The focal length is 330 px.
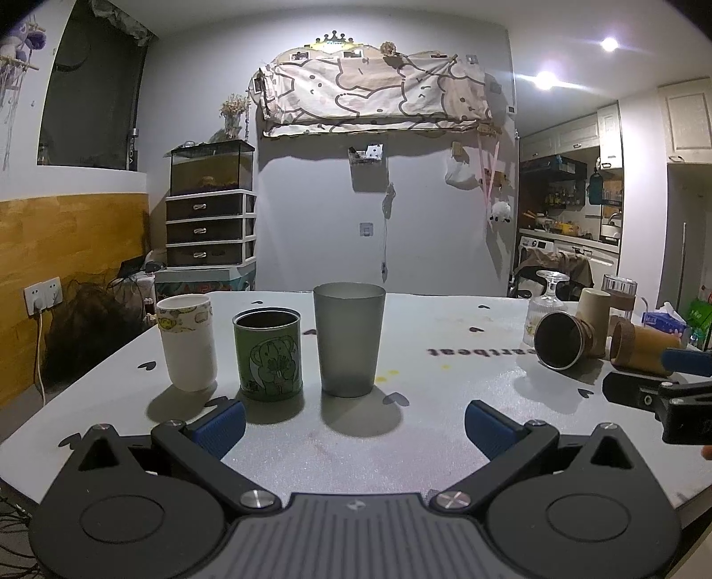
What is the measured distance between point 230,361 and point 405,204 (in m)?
1.102

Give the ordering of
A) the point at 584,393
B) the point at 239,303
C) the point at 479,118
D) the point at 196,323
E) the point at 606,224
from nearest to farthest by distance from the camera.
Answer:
the point at 196,323 < the point at 584,393 < the point at 239,303 < the point at 479,118 < the point at 606,224

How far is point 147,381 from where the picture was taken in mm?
360

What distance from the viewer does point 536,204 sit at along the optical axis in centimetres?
317.7

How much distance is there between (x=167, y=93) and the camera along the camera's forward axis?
1.096 metres

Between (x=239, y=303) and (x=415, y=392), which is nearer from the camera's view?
(x=415, y=392)

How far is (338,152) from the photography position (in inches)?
48.49

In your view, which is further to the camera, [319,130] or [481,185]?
[481,185]

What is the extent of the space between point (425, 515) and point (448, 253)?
1407mm

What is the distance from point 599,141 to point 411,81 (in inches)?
70.31

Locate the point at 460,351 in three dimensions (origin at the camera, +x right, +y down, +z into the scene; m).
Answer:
(0.159, 0.041, 0.485)

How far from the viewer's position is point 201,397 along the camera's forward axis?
1.114 ft

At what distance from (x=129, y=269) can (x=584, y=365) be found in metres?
1.502

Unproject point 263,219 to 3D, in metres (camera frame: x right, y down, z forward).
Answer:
(-0.393, -0.448, 1.326)

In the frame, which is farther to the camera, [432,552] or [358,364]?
[358,364]

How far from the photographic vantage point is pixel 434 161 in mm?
1238

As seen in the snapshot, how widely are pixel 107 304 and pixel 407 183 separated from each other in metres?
1.217

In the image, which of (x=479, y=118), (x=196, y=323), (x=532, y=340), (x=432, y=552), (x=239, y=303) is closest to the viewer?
(x=432, y=552)

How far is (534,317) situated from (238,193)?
3.420 ft

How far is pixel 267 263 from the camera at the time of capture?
138.8 centimetres

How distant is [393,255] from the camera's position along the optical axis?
4.524 feet

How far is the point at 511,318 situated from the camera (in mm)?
652

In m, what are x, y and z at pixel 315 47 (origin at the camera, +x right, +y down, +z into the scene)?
(-0.175, -1.206, 1.061)
